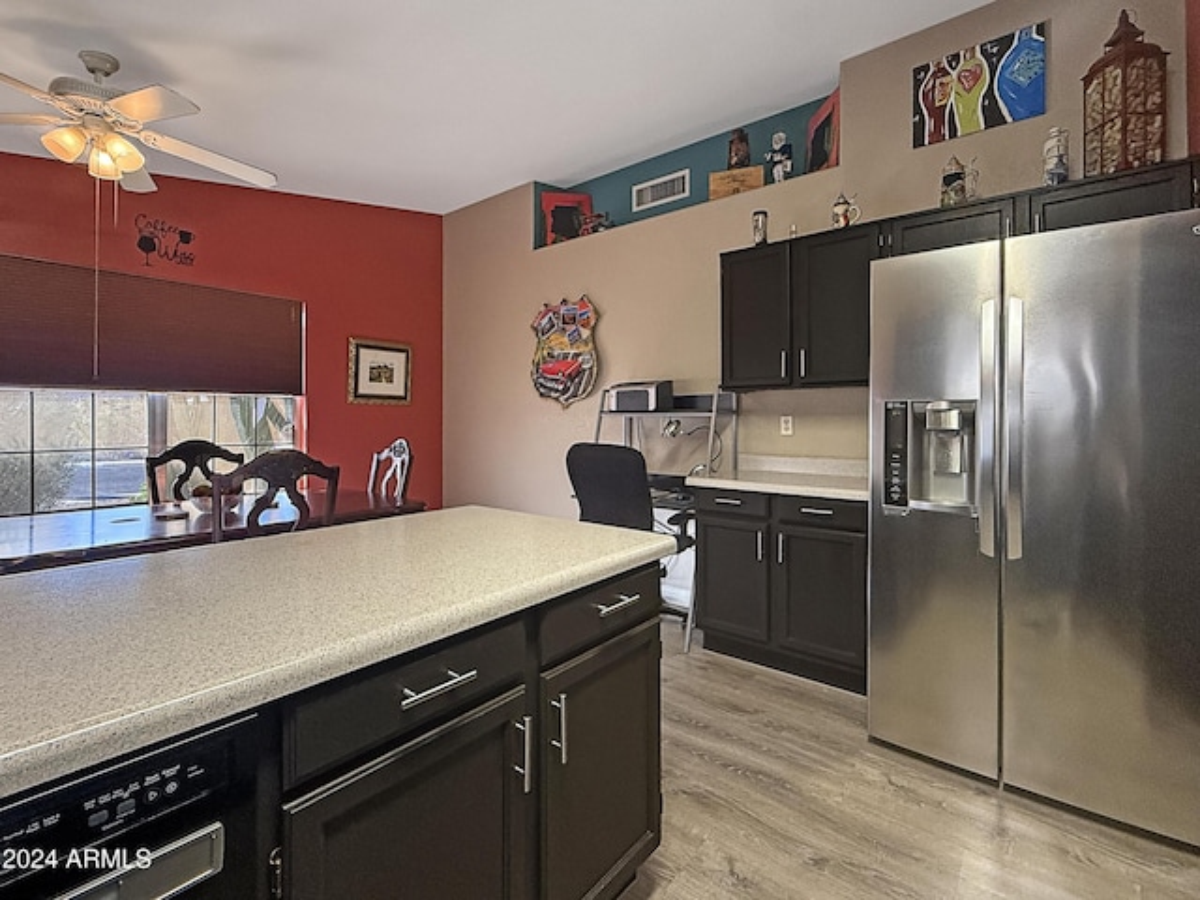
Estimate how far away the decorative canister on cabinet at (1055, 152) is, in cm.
248.2
